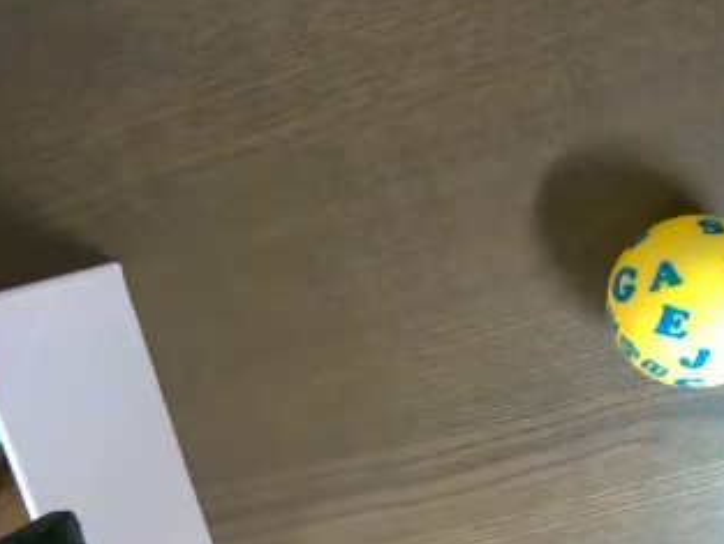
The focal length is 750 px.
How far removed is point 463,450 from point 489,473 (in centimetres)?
1.6

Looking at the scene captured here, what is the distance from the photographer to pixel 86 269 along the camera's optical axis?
1.094 feet

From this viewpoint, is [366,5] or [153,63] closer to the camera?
[366,5]

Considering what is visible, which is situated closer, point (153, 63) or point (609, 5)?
point (609, 5)

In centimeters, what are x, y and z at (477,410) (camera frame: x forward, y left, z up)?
(33.4, -5.3, -6.3)

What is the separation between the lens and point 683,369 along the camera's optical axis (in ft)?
0.850

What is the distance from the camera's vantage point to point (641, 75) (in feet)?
0.987

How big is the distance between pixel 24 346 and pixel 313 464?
5.35 inches

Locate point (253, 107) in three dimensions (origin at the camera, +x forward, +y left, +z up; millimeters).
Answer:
(333, 46, 71)

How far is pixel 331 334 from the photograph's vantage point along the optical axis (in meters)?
0.341

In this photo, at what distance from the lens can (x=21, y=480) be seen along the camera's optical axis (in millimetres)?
263

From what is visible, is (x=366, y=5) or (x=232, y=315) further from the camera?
(x=232, y=315)

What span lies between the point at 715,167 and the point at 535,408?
5.11 inches

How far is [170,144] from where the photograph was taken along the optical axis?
1.123ft

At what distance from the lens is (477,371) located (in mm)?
332

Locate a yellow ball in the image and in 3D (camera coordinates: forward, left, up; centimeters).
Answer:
(695, 299), at (25.0, -11.6, -1.0)

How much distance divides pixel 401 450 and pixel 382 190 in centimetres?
11.8

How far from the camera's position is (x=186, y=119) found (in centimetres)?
34.0
